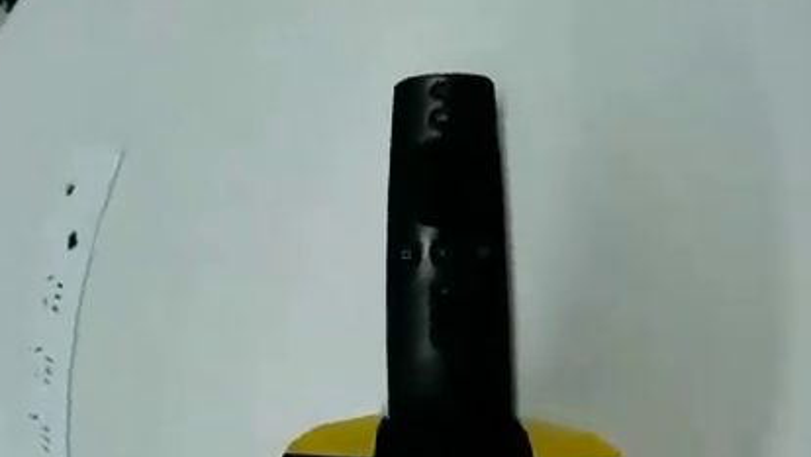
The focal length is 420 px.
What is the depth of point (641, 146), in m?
0.152
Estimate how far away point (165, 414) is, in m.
0.128
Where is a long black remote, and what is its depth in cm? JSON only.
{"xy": [453, 440], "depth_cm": 10.2}
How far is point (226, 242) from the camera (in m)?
0.149
